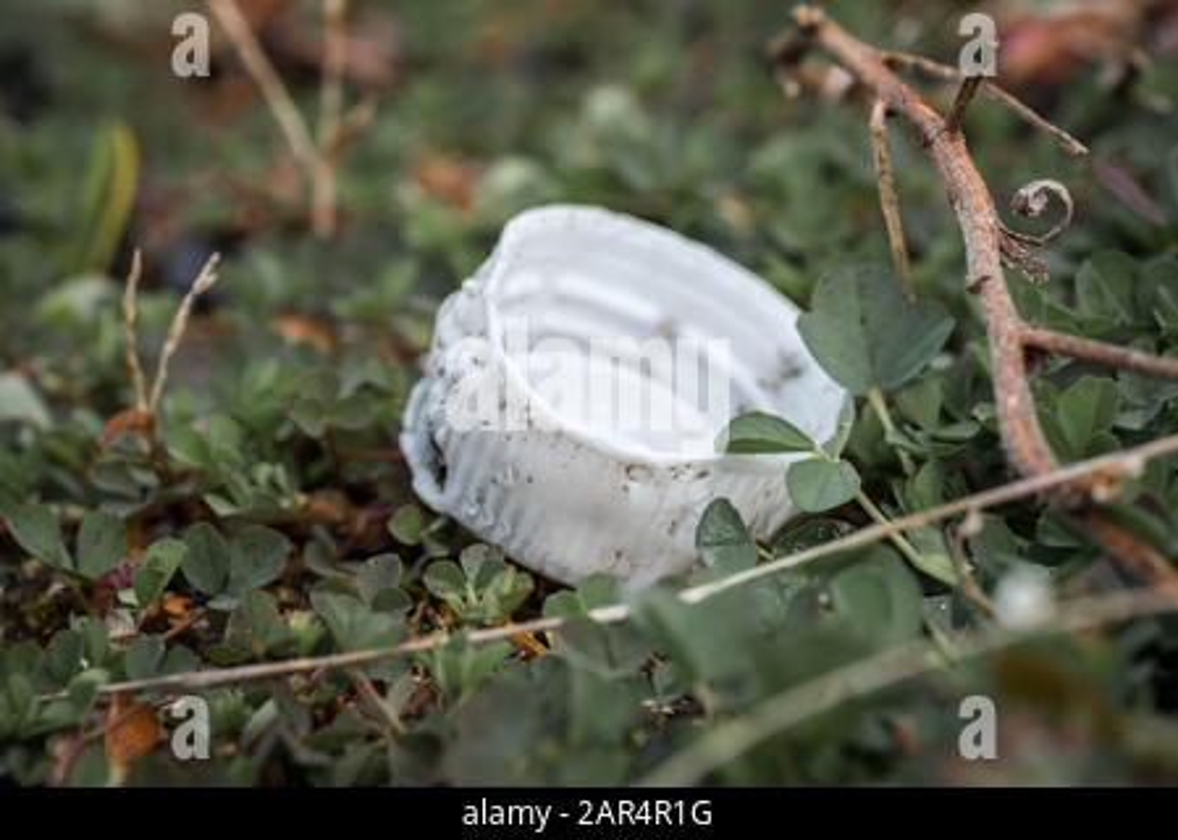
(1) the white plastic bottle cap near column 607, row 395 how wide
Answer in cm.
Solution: Around 3.0 centimetres across.
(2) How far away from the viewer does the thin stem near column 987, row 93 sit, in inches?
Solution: Its depth is about 7.2 inches.
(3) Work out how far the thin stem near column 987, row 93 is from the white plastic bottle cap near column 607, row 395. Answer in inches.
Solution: Roughly 1.5 inches.
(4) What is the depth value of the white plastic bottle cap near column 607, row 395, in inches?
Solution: 6.9 inches.
